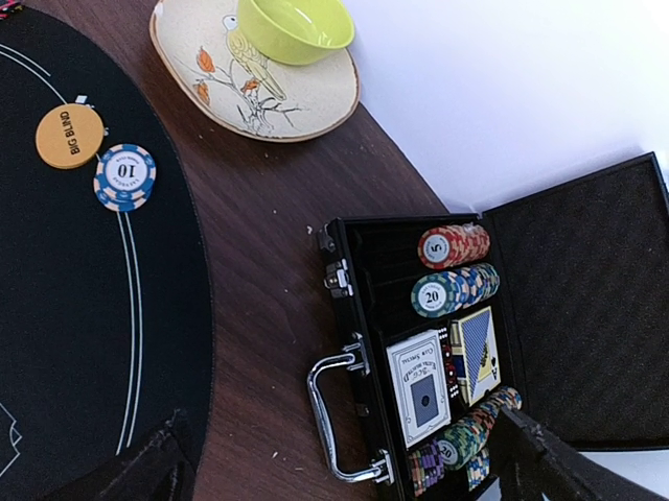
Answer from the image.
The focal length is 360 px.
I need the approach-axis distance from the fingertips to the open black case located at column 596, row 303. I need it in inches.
~7.2 inches.
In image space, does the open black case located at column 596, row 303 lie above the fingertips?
Yes.
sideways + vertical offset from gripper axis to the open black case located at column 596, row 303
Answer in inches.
Right 10.2 inches, down 3.2 inches.
